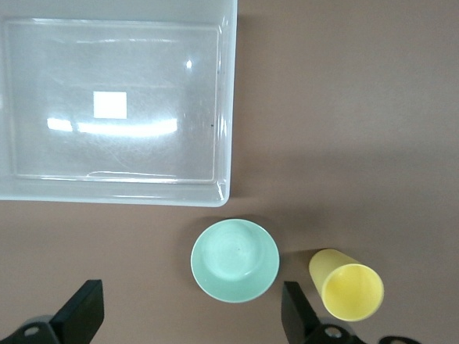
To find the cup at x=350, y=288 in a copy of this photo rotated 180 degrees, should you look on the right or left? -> left
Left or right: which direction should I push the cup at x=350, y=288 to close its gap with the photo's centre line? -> left
